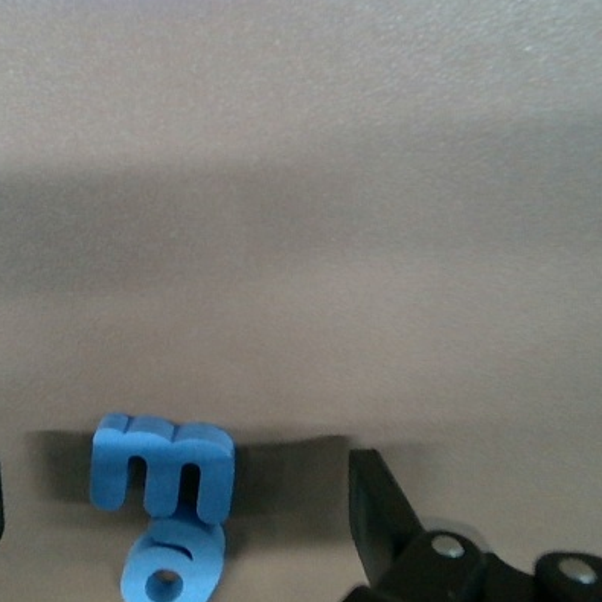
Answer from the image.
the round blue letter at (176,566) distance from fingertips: 0.026 meters.
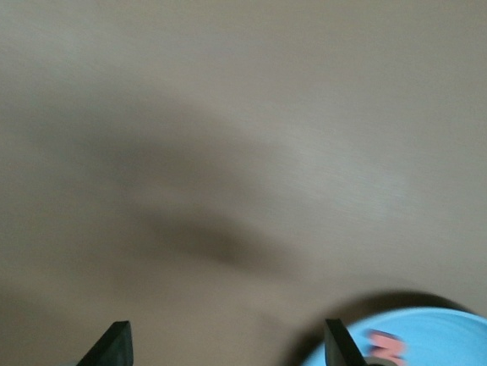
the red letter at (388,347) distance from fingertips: 0.143 meters.
